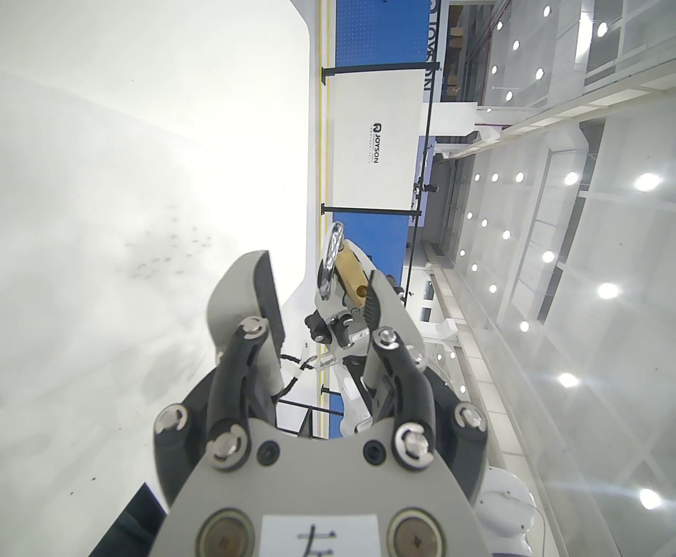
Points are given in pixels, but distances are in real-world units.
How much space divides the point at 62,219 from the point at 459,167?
9.134 m

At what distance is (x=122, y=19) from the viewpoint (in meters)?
0.168

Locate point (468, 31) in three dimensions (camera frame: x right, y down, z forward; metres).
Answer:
(3.916, -7.004, 6.531)

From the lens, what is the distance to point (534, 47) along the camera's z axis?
560.2 cm

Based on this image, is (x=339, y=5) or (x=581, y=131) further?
(x=581, y=131)

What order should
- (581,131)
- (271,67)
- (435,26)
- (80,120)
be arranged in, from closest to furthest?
(80,120)
(271,67)
(435,26)
(581,131)

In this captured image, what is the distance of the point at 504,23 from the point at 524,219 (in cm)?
554.6

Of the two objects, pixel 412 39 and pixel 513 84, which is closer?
pixel 412 39

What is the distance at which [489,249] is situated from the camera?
23.296ft

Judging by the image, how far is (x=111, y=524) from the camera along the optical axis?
0.739 ft

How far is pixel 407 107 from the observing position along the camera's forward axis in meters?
2.435

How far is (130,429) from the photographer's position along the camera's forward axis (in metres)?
0.241

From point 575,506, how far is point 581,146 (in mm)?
7766

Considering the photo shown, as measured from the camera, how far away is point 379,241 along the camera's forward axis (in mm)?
3067

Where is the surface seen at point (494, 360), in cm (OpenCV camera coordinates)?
(471.9, 233.2, 706.5)

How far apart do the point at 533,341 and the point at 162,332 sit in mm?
8252

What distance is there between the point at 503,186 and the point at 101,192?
875.3cm

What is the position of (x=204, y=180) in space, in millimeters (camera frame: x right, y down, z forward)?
(-147, -116, 291)

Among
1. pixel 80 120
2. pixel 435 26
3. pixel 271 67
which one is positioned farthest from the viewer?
pixel 435 26

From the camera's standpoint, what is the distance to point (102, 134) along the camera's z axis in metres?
0.177

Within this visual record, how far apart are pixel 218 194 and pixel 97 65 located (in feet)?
0.544

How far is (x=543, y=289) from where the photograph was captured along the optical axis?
6247 millimetres
